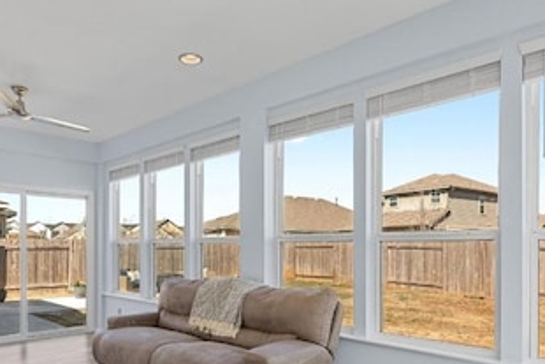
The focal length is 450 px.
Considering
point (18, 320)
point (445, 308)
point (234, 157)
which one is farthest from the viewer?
point (18, 320)

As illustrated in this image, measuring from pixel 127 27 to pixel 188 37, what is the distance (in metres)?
0.43

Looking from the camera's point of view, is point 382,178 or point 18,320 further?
point 18,320

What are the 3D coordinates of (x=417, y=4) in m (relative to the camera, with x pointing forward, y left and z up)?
(3.10, -0.91, 1.08)

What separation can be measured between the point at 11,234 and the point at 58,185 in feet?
2.95

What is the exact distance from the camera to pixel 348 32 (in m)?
3.46

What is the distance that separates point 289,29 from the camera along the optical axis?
3.39 meters

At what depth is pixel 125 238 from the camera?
6207mm

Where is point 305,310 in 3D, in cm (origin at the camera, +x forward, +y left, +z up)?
(320, -23, -95)

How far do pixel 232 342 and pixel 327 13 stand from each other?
2472 mm

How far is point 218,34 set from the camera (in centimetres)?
345

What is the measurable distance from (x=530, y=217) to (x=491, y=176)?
358 millimetres

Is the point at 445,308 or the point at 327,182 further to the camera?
the point at 327,182

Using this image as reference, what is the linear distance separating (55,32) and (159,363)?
8.07 feet

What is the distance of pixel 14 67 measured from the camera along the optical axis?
3.94 m

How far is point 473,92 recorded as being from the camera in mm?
2989

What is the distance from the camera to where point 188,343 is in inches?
130

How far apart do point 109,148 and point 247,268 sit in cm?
327

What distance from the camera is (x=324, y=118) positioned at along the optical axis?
12.5ft

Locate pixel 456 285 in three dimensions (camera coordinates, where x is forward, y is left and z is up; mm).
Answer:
(2975, -1215, -704)

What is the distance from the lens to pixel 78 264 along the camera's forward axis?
20.8ft

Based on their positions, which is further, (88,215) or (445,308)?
(88,215)

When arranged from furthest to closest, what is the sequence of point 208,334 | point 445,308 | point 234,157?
point 234,157, point 208,334, point 445,308
